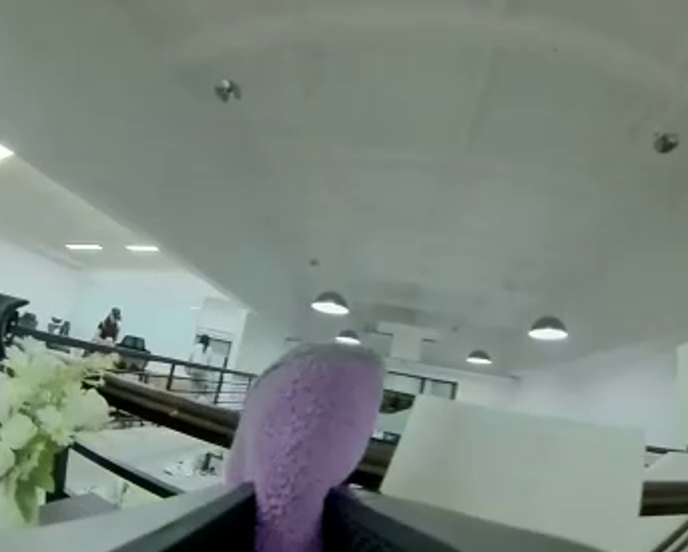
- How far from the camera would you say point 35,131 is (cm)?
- 145.9 centimeters
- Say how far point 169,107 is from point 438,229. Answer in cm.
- 342.5 centimeters
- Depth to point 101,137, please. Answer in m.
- 1.982 meters
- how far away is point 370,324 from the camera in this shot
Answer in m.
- 6.859 meters
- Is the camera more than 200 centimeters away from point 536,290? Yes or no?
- yes
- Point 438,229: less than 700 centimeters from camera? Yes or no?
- yes
